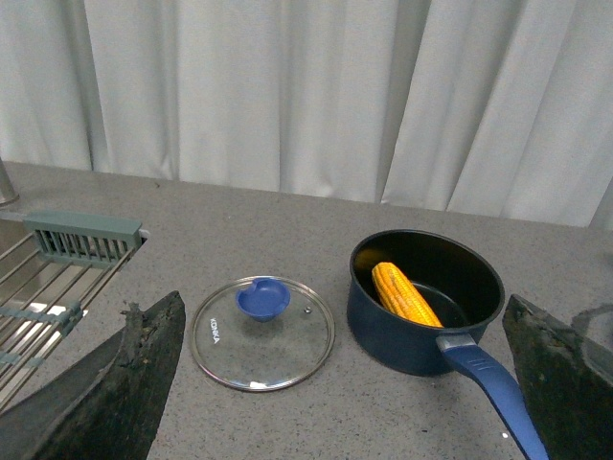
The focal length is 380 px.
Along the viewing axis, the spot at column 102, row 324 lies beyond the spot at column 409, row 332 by eighty-one millimetres.
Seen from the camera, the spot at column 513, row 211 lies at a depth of seven hundred twelve millimetres.
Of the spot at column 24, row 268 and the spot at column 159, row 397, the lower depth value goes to the spot at column 159, row 397.
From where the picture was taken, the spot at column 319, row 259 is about five hundred seventy-eight millimetres away.
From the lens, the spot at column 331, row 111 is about six hundred fifty millimetres away.
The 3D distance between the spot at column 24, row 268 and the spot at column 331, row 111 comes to five hundred seventy-five millimetres.
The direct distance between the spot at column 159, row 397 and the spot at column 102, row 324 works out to four hundred thirty millimetres.
